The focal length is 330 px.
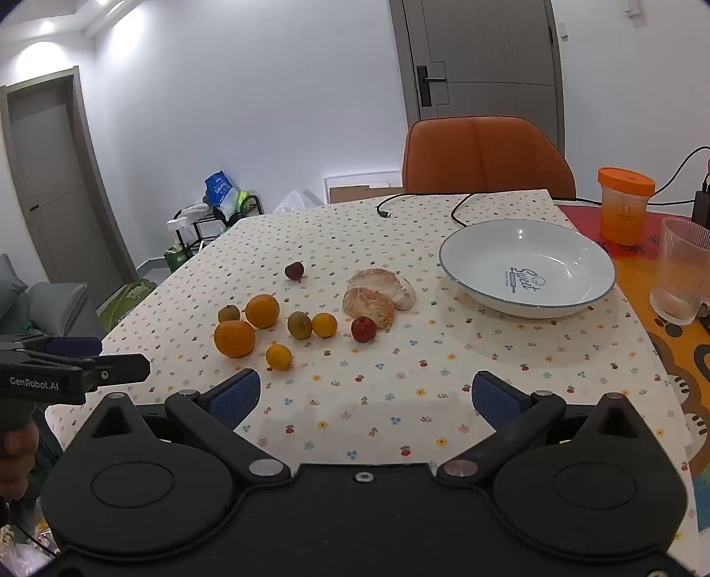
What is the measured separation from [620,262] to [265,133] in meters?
1.926

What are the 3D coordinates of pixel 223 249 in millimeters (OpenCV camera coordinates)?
(-267, -84, 585)

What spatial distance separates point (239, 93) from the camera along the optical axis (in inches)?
64.43

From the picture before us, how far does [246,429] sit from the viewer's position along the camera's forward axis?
0.773ft

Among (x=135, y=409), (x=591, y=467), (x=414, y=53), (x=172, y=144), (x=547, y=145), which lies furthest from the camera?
(x=172, y=144)

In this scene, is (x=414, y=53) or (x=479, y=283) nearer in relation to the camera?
(x=479, y=283)

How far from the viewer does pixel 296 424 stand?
0.238 meters

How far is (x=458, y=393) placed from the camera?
0.242 m

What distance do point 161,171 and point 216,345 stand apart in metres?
2.372

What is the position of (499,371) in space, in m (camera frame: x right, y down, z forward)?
(0.111, 0.064, 0.253)

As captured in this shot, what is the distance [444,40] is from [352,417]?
1.793m

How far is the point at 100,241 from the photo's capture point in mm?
2056

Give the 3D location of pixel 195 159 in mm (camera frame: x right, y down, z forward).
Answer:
(-1155, -918, 1915)

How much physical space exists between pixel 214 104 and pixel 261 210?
79.1cm

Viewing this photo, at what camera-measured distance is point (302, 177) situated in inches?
73.91

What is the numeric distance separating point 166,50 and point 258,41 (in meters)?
0.746

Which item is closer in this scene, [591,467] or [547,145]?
[591,467]

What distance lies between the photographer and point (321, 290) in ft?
1.325

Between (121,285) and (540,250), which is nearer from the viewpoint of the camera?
(540,250)

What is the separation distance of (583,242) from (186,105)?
231.9cm

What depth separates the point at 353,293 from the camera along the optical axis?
356 mm

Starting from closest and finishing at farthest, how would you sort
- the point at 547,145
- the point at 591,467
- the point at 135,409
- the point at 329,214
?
the point at 591,467 → the point at 135,409 → the point at 329,214 → the point at 547,145

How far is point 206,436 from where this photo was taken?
64 mm
